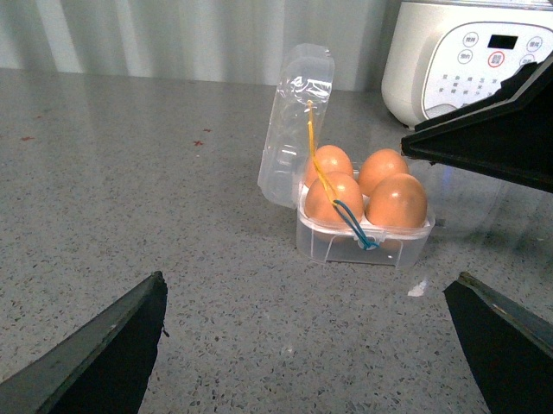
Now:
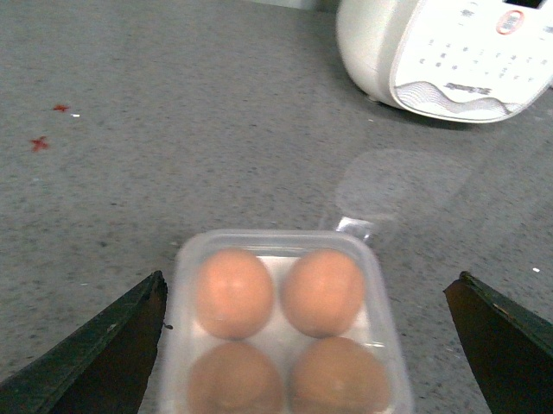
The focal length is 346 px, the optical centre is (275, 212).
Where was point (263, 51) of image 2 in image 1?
[330, 108]
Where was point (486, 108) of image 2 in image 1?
hidden
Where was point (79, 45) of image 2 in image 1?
[213, 107]
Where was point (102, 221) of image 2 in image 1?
[239, 171]
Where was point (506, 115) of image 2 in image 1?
hidden
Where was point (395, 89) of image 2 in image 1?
[425, 111]
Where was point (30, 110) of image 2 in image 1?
[190, 131]
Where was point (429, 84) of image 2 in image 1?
[449, 105]
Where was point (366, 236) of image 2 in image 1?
hidden
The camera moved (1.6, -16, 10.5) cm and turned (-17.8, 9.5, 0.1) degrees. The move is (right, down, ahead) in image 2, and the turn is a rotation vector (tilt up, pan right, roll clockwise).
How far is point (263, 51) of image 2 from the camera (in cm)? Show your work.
Same point in image 1: (330, 108)
Lens distortion: small
With the camera's turn undone = (330, 108) rotated by (17.8, -9.5, -0.1) degrees = (276, -24)
Shift in y = -24 - 51 = -75 px
Pixels from centre = -24 - 212 = -236 px
Depth = (focal length × move down - pixels from centre × move ahead) / shift = (346 × (-16) - (-236) × 10.5) / (-75) = (-5536 - (-2478)) / (-75) = -3058 / (-75) = 40.8 cm
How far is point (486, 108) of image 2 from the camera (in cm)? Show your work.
Same point in image 1: hidden, so can't triangulate
Depth ≈ 33.1 cm
